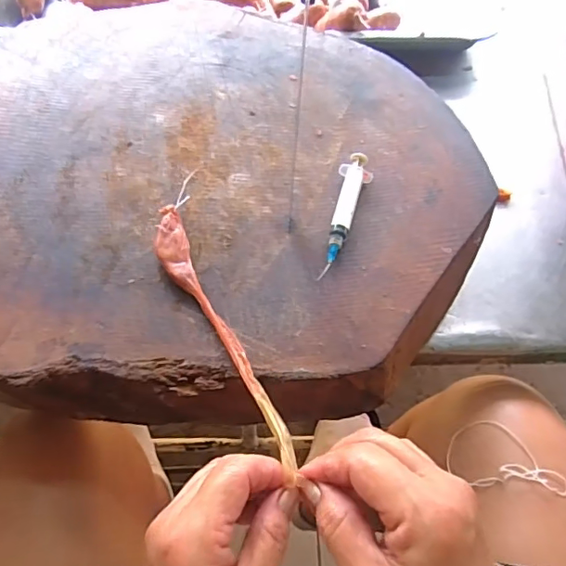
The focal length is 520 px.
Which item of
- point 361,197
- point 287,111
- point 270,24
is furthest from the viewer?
point 270,24

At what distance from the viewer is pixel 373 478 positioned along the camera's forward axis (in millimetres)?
250

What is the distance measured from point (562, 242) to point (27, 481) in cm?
52.0

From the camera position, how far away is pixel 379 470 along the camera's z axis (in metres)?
0.252

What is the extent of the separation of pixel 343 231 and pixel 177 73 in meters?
0.216

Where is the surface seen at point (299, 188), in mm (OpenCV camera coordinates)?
(12, -73, 402)

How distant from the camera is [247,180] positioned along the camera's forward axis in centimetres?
40.1

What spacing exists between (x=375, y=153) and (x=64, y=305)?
264 millimetres

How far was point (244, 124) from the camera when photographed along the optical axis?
0.431 metres

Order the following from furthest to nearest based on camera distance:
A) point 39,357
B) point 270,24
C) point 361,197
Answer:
point 270,24 > point 361,197 > point 39,357

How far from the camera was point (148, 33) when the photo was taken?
1.539ft

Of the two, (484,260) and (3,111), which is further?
(484,260)

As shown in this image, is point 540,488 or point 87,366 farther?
point 540,488

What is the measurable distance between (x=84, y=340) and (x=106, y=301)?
0.098ft

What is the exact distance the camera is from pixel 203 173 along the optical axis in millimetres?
399

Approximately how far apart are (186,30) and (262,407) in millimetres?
364

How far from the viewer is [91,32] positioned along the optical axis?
46.6cm

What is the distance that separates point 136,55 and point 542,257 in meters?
0.416

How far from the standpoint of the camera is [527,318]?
0.468 m

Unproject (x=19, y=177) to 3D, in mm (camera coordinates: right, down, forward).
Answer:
(-204, -81, 386)

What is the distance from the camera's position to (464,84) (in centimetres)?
60.1

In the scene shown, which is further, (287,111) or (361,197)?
(287,111)

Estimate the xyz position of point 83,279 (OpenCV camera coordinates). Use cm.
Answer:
(-13.9, -0.2, 35.3)
